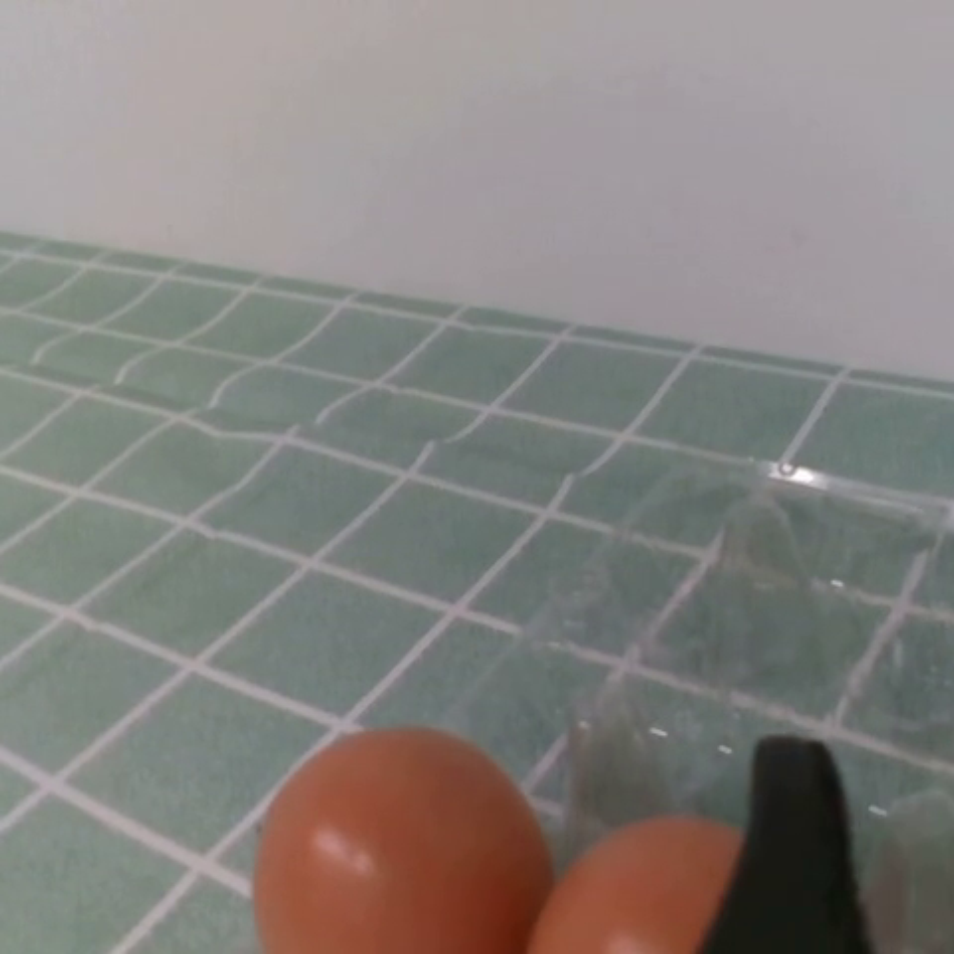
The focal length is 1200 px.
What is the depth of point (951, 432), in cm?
32.1
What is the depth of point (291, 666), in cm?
28.1
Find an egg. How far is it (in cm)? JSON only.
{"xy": [404, 845], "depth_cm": 16.4}
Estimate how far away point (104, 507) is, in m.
0.345
